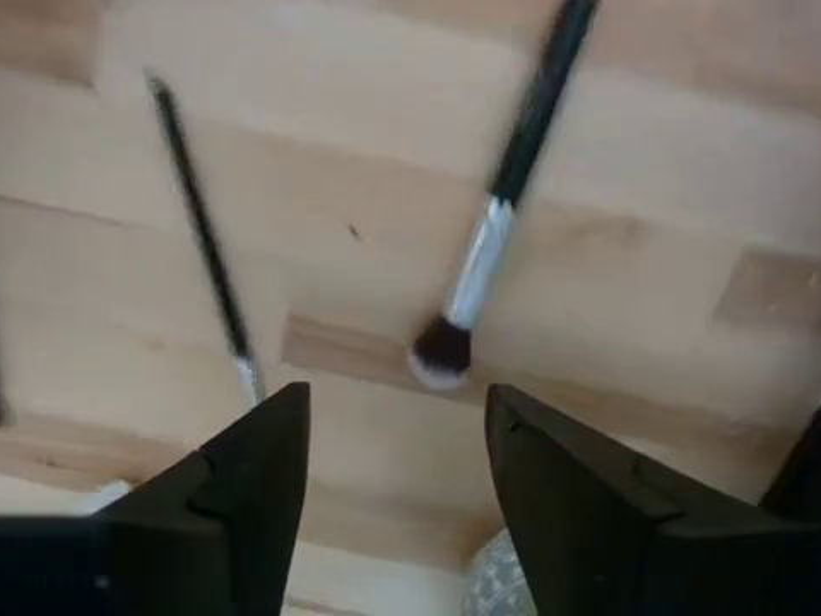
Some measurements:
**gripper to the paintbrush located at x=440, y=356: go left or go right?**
Right.

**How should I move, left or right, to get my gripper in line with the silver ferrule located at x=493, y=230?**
Right.

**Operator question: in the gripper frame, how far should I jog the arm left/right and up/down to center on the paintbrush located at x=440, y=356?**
Right: 27 mm / down: 40 mm.

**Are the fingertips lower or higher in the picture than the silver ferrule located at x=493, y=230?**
Lower.

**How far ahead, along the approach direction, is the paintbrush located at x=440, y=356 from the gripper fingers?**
107 mm.

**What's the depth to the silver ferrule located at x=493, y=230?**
203 mm.

